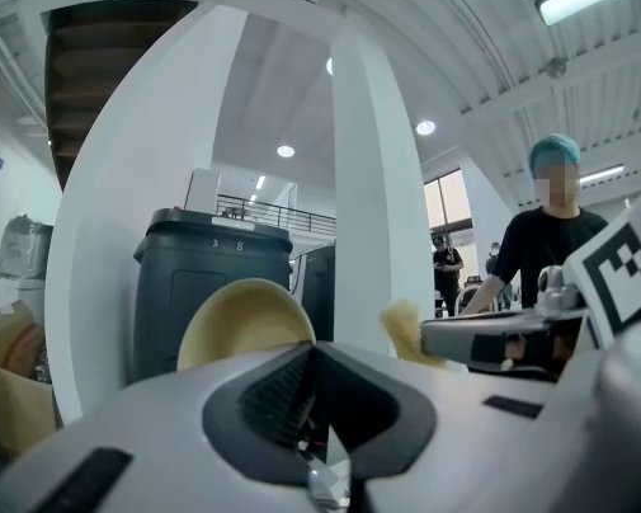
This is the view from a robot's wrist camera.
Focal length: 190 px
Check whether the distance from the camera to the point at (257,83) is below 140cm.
no

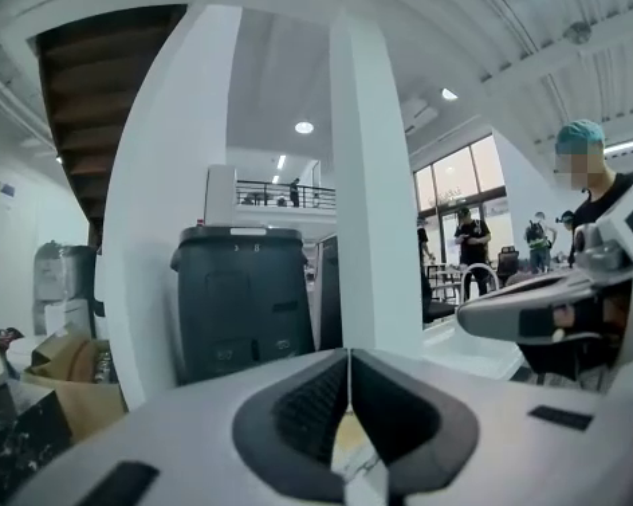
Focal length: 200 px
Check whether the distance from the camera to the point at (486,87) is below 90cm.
no

